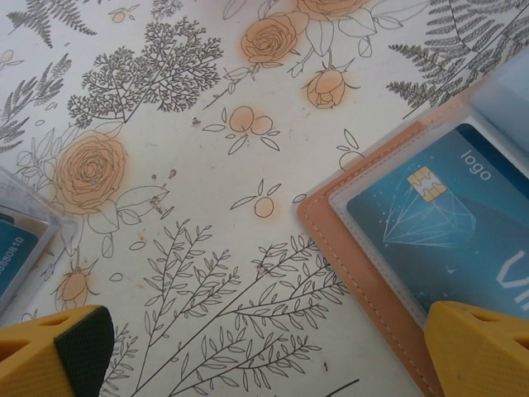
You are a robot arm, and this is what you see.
**Question:** Work out whether, in its camera frame, the gripper shifts up or down to point straight at the blue credit card near (430, 224).
**Answer:** Up.

**Question:** Robot: what's my move to the card holder near (347, 249) in my own frame, on all axes? Report lengths in centimeters.
**Answer:** 3.0 cm to the right; 0.4 cm up; 3.1 cm forward.

**Question:** Looking down the gripper's axis, how far ahead of the tips is the blue credit card near (430, 224)? Report lengths in centimeters.
**Answer:** Around 2.5 cm.

